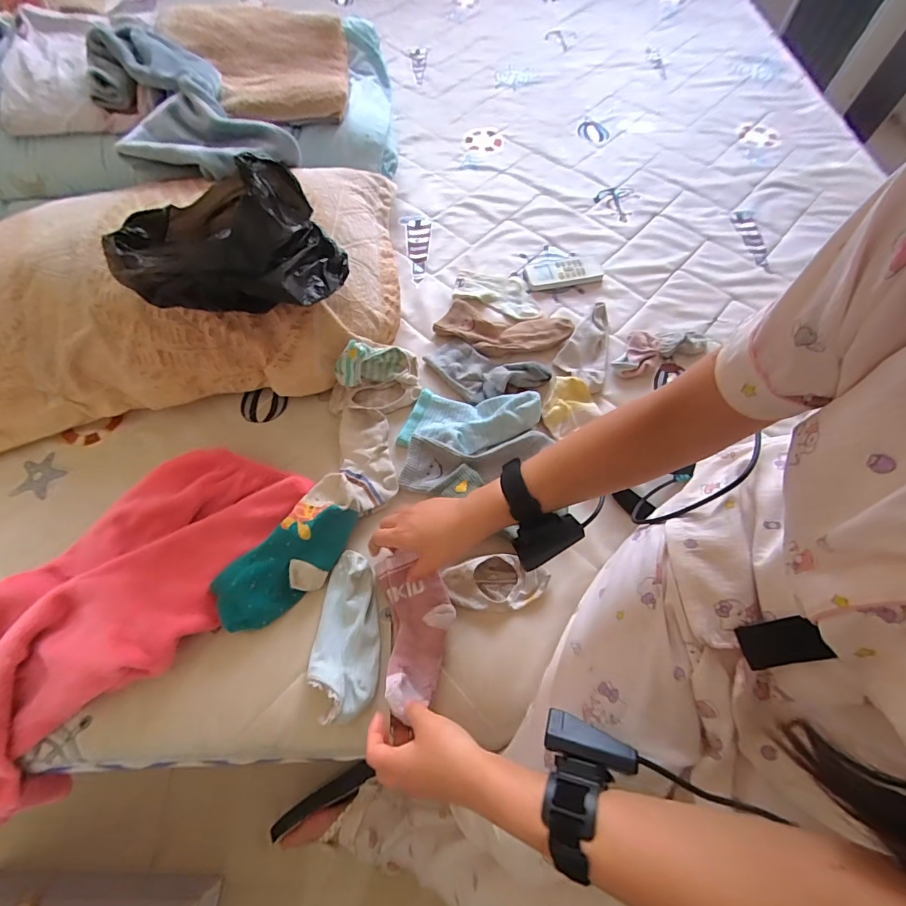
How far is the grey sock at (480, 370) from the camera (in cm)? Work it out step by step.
Endpoints: (424, 356), (541, 387)
Actual size ≈ 17.8 cm
Size in pixels = √((541 − 424)² + (387 − 356)²) = 121 px
Focal length ≈ 430 px
Depth = focal length × actual size ÷ size in pixels = 430 × 17.8 ÷ 121 = 63.3 cm
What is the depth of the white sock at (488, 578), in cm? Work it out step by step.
Endpoints: (440, 575), (550, 575)
Actual size ≈ 13.0 cm
Size in pixels = 550 − 440 = 110 px
Depth = focal length × actual size ÷ size in pixels = 430 × 13.0 ÷ 110 = 50.8 cm
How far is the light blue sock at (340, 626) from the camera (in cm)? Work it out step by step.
Endpoints: (349, 549), (340, 722)
Actual size ≈ 19.1 cm
Size in pixels = √((349 − 340)² + (722 − 549)²) = 173 px
Depth = focal length × actual size ÷ size in pixels = 430 × 19.1 ÷ 173 = 47.5 cm
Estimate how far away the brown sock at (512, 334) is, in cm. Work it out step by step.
Endpoints: (437, 321), (562, 343)
Actual size ≈ 19.9 cm
Size in pixels = √((562 − 437)² + (343 − 321)²) = 127 px
Depth = focal length × actual size ÷ size in pixels = 430 × 19.9 ÷ 127 = 67.4 cm
